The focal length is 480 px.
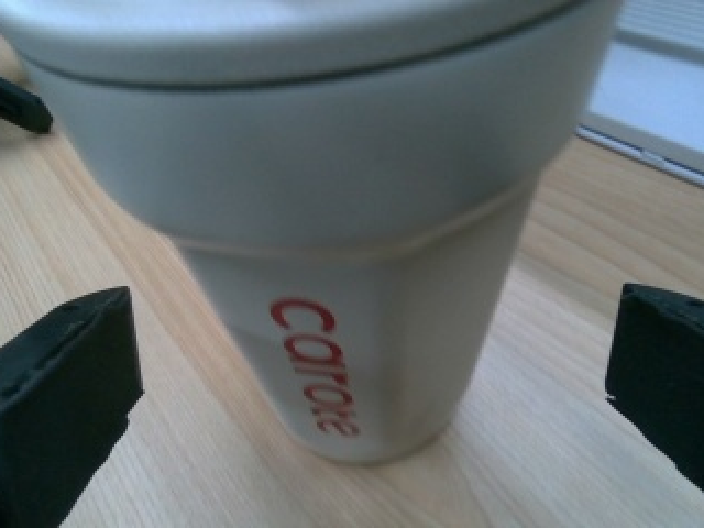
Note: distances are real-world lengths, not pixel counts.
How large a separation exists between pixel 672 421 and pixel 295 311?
0.06 meters

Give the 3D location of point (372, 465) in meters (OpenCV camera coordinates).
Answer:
(0.006, 0.064, 0.152)

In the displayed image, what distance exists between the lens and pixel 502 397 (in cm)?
16.5

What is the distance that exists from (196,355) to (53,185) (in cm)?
15.4

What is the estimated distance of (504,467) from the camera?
150 millimetres

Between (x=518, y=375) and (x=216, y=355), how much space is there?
0.364 feet

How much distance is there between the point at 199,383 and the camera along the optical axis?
17.4cm

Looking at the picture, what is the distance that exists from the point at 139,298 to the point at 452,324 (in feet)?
0.50

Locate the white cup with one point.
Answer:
(348, 221)

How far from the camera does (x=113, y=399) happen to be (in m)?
0.07

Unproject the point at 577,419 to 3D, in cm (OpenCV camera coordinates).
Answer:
(7.3, 5.0, 15.9)

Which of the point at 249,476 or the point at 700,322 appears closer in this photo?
the point at 700,322

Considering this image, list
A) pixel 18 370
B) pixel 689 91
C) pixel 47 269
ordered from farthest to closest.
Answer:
pixel 689 91 > pixel 47 269 > pixel 18 370

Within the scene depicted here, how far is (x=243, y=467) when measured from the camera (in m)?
0.15

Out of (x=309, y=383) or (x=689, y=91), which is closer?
(x=309, y=383)

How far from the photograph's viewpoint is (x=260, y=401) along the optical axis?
0.553ft

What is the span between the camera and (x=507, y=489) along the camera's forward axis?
146mm

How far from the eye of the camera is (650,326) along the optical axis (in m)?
0.08
